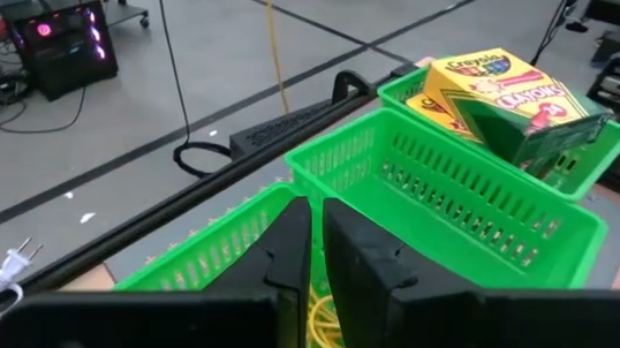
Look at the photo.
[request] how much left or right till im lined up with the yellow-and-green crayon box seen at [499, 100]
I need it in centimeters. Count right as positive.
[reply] 13.5
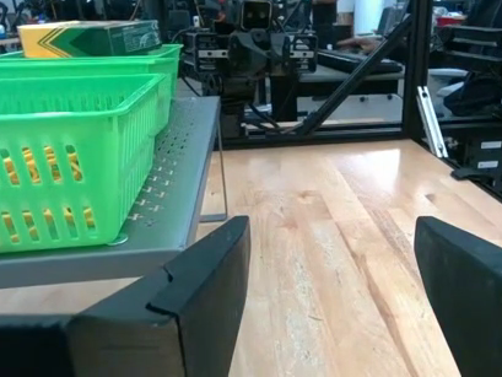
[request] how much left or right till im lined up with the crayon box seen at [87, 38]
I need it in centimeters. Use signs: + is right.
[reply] -18.9
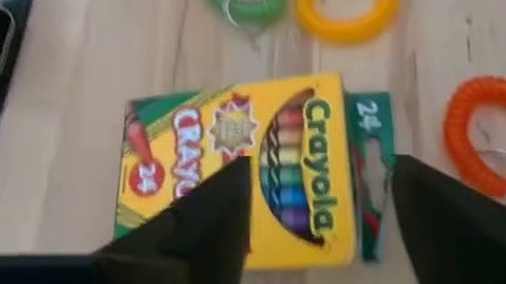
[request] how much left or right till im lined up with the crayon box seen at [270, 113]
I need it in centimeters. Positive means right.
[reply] -1.5
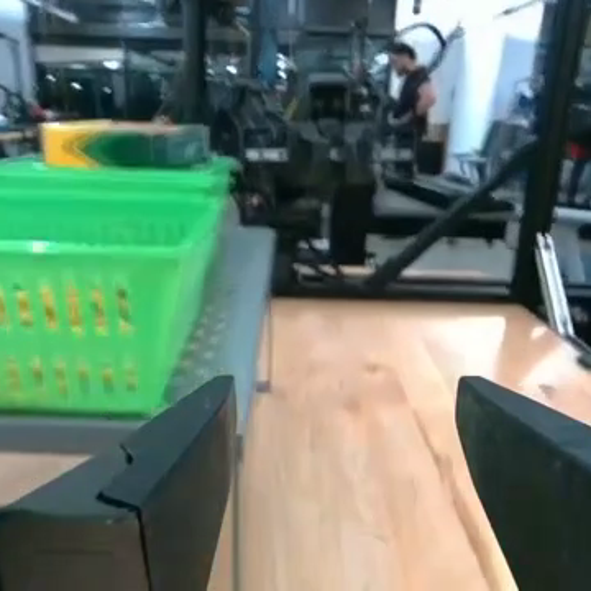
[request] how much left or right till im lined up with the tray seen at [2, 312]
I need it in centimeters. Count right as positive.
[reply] -9.5
